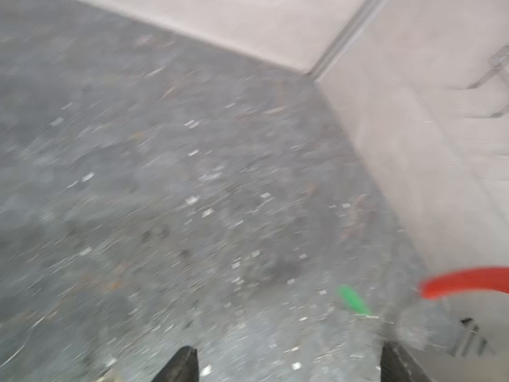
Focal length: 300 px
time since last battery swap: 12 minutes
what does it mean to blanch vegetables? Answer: boil briefly, then chill in ice water
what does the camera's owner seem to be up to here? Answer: probably reaching toward something near the corner
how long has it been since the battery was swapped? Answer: 12 minutes
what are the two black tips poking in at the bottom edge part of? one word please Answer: gripper
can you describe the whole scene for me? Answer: it's a blurry view of a dark grey surface covered in pale flecks, with light-coloured walls meeting in a corner behind it. a curved red thing sticks in from the right, near a small green item. two black fingertips show along the bottom edge.
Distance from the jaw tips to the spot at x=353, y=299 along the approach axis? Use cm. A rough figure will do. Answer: Around 29 cm
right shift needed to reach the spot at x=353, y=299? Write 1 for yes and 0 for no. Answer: 1
